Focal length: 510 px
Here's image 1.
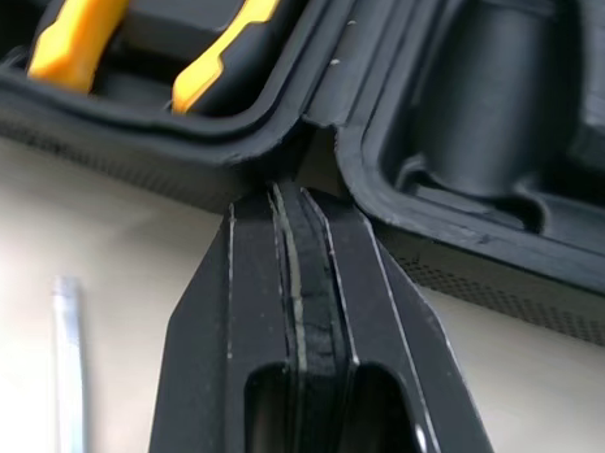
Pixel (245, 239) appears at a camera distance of 69mm.
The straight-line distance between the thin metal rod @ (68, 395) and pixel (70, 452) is 11mm.
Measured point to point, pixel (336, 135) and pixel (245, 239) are 28mm apart.
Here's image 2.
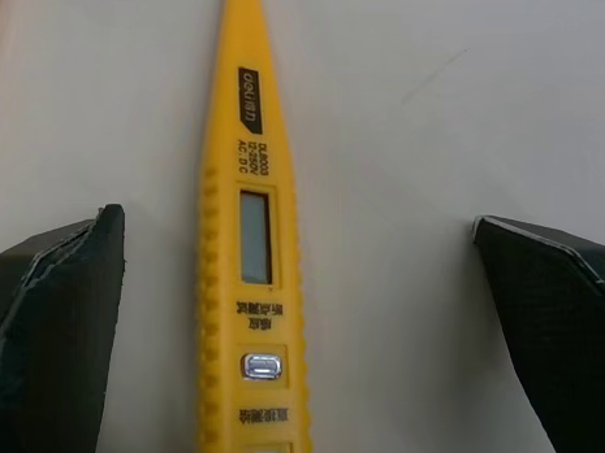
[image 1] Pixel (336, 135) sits 87mm from the camera.
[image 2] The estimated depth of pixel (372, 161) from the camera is 111mm.
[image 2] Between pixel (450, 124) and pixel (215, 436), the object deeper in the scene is pixel (450, 124).
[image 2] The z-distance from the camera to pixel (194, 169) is 107mm.
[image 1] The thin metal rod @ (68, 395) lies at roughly 101mm from the camera.
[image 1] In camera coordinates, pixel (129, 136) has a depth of 86mm.
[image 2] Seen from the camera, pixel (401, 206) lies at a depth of 107mm.
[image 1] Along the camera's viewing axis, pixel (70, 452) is 96mm out.
